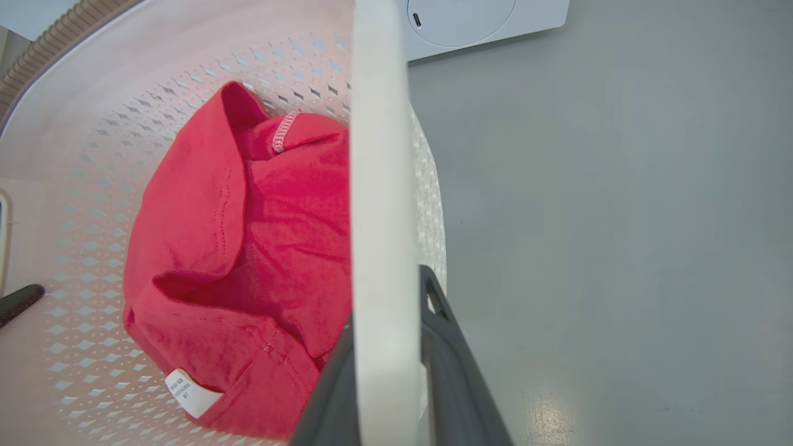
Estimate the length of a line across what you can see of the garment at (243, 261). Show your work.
Actual span ≈ 15.7 cm
Edges: (197, 382), (300, 113)
Span in pixels = sqrt((300 - 197)^2 + (382 - 113)^2) = 288 px
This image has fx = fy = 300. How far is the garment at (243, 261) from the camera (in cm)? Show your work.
Distance from the camera = focal length * actual span / span in pixels = 300 * 15.7 / 288 = 16.4 cm
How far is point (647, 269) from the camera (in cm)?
15.5
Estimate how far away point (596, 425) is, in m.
0.156
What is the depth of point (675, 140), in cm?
15.6
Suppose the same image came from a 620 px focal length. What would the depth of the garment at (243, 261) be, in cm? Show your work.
Distance from the camera = focal length * actual span / span in pixels = 620 * 15.7 / 288 = 33.8 cm
